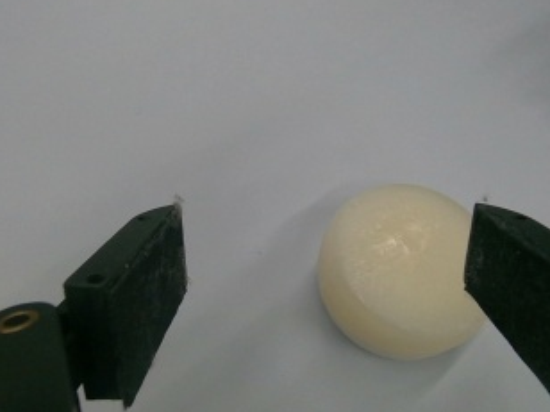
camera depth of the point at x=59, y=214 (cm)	18.4
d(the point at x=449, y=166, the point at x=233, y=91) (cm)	13.1
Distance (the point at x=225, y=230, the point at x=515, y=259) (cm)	12.5
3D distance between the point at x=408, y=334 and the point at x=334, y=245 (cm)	3.9
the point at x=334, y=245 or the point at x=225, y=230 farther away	point at x=225, y=230
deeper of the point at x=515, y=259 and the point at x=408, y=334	point at x=408, y=334
